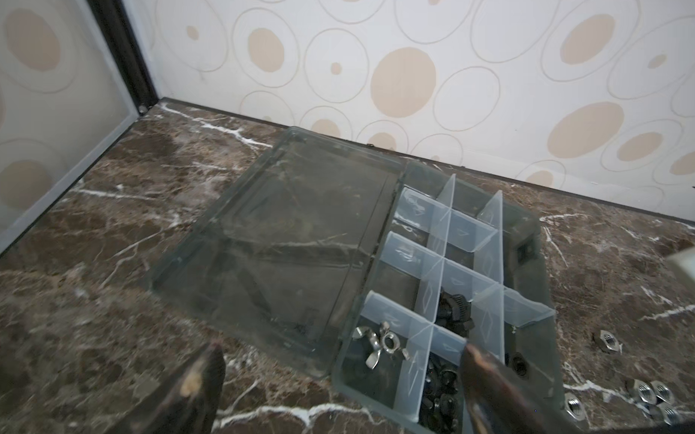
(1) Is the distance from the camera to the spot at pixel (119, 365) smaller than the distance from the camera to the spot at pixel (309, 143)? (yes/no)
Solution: Yes.
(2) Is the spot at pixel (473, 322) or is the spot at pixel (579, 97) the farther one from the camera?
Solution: spot at pixel (579, 97)
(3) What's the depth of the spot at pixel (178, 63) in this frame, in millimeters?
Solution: 410
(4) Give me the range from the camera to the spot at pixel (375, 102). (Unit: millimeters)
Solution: 441
